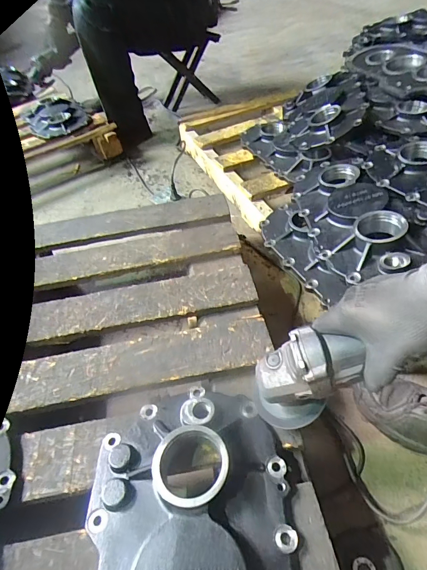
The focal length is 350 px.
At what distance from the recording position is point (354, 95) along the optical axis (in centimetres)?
94.8

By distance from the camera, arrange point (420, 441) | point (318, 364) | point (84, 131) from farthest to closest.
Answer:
point (84, 131) → point (420, 441) → point (318, 364)

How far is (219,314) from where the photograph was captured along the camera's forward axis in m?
0.62

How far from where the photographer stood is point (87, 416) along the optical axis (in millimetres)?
627

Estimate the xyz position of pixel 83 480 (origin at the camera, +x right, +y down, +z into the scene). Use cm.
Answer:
(-16.3, 24.4, 43.8)

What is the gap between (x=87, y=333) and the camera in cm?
60.1

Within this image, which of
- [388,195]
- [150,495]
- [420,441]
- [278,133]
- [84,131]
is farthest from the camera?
[84,131]

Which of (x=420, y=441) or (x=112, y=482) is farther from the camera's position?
(x=420, y=441)

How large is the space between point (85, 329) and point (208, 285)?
0.23 metres

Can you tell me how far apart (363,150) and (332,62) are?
1.25 meters

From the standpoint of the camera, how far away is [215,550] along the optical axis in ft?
1.15

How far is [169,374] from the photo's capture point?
0.53 meters

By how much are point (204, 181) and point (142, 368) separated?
2.524ft

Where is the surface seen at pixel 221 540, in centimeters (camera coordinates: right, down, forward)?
(0.8, 25.7, 35.4)

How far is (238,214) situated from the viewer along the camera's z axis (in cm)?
100.8

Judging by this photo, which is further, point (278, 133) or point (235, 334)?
point (278, 133)

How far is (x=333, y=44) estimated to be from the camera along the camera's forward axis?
2070mm

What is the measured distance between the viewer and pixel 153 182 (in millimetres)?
1167

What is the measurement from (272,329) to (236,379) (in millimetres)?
220

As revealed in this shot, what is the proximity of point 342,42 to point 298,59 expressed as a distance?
374 millimetres

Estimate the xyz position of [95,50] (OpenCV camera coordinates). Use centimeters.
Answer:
(-37.0, -73.5, 110.1)

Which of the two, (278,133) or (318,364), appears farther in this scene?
(278,133)

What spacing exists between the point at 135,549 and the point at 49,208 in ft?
3.21
